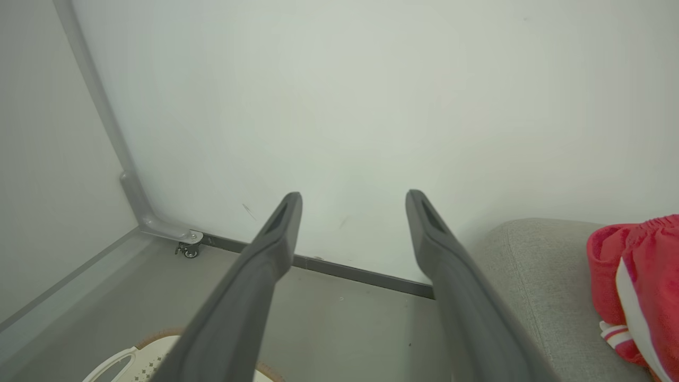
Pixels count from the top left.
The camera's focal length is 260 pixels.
What is the direct line distance between the spot at (325, 112) and the spot at (46, 154)? Give it in cm.
59.7
depth check: the spot at (50, 310) vs the spot at (325, 112), which is farther
spot at (50, 310)
Of the spot at (242, 146) and the spot at (568, 316), which has the smaller depth?
spot at (568, 316)
